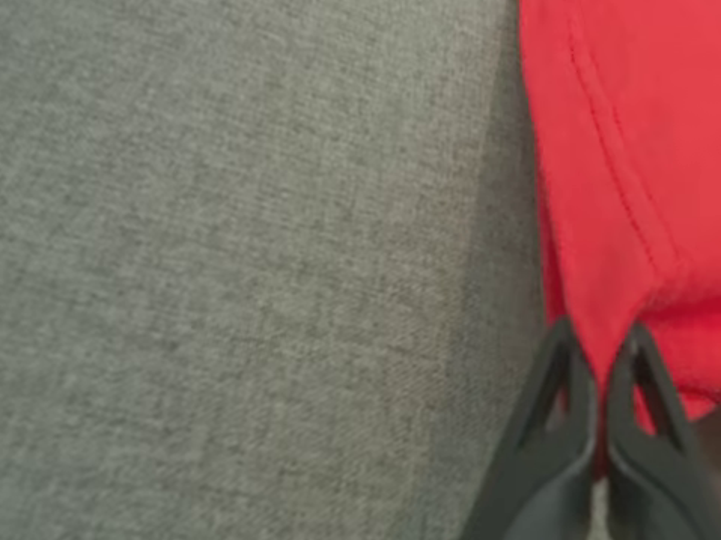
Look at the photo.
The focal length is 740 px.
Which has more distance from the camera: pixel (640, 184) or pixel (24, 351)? pixel (640, 184)
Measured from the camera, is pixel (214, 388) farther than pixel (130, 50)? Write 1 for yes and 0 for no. 0
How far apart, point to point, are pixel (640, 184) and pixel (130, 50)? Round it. approx. 10 centimetres
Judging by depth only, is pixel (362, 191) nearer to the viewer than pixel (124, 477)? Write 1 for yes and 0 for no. 0
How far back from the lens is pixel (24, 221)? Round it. approx. 13 centimetres
